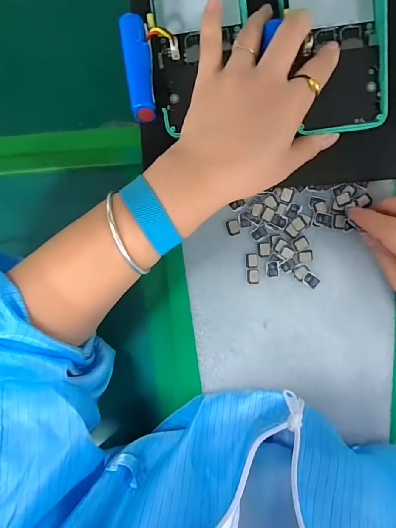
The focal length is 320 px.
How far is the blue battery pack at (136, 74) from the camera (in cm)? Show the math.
Opposite edges: (129, 12), (145, 123)
True size: about 8.7 cm
Apparent size = sqrt((145 - 129)^2 + (123 - 12)^2) = 112 px
Distance = focal length * true size / apparent size = 320 * 8.7 / 112 = 24.9 cm
